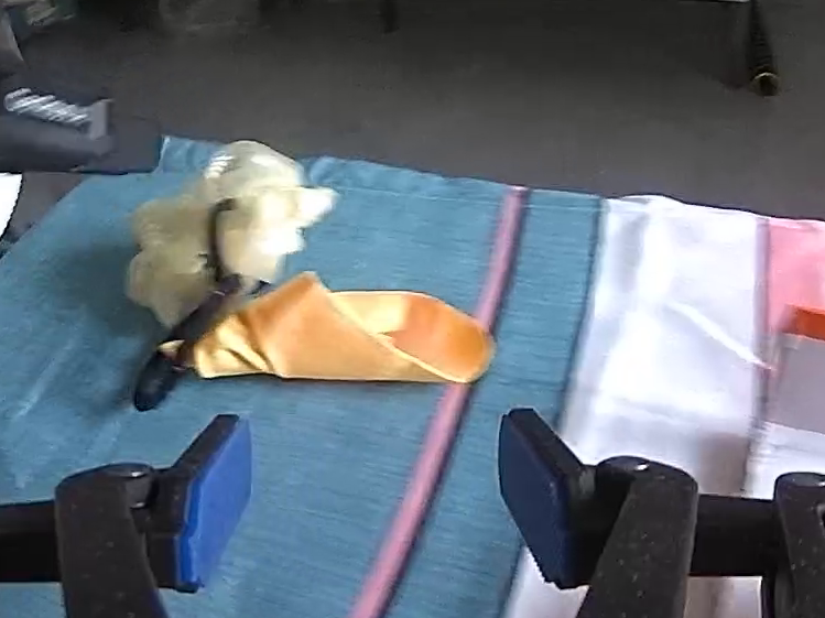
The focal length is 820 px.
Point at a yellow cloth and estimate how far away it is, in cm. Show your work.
Position in the image: (313, 334)
Edge pixels: (218, 323), (486, 330)
Apparent size = sqrt((486 - 218)^2 + (330 - 323)^2) = 268 px
True size ≈ 9.4 cm
Distance = focal length * true size / apparent size = 820 * 9.4 / 268 = 28.8 cm
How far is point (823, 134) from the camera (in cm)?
103.5
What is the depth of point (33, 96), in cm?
17.0
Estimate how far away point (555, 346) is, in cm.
29.5
